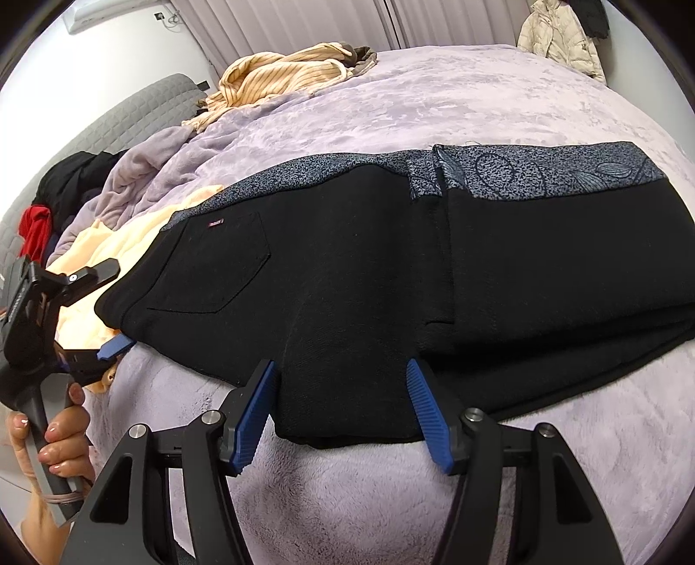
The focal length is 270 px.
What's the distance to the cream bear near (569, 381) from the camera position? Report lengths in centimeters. This image doesn't seem to have a cream bear in it.
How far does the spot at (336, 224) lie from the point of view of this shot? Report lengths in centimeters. 16.3 cm.
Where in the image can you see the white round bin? The camera can't see the white round bin from here.
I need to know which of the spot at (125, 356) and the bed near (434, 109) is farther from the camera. The bed near (434, 109).
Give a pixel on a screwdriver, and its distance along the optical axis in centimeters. This photo doesn't show any screwdriver.
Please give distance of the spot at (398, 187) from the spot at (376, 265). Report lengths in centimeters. 7.5 cm.
